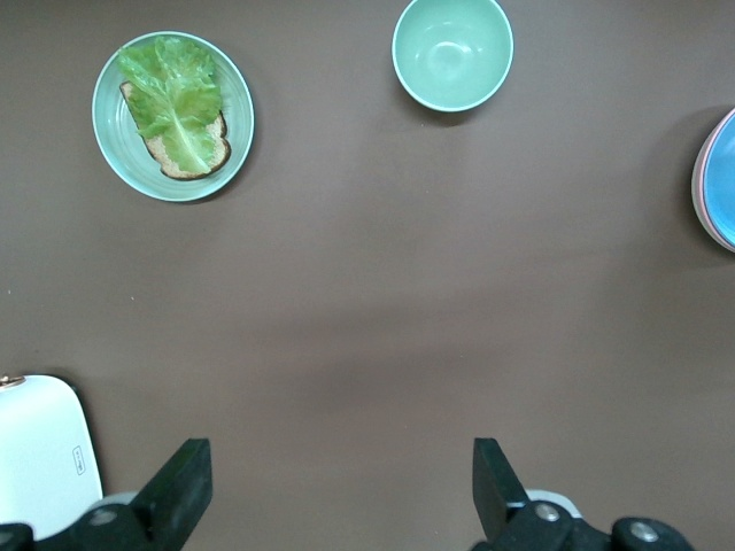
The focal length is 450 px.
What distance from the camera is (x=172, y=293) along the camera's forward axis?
23.35 inches

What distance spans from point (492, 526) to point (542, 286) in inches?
19.57

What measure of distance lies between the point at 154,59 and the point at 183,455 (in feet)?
1.751

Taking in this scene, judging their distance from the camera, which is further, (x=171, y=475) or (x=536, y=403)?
(x=536, y=403)

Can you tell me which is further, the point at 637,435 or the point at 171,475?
the point at 637,435

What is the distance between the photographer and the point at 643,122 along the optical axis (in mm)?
544

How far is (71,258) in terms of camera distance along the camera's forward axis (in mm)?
590

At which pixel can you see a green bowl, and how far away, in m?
[453, 52], 0.531 m

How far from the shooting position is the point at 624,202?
559mm

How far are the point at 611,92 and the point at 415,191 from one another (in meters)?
0.267

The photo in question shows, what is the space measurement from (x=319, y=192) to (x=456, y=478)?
434 mm

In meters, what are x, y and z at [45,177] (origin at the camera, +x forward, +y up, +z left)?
(0.575, 0.135, 0.425)

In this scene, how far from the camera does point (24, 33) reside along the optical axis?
21.63 inches

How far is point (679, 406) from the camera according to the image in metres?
0.597

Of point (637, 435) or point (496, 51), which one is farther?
point (637, 435)

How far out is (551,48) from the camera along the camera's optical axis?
0.534 meters

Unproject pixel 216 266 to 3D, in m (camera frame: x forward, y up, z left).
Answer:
(0.586, 0.018, 0.204)

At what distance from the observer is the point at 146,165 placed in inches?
22.02
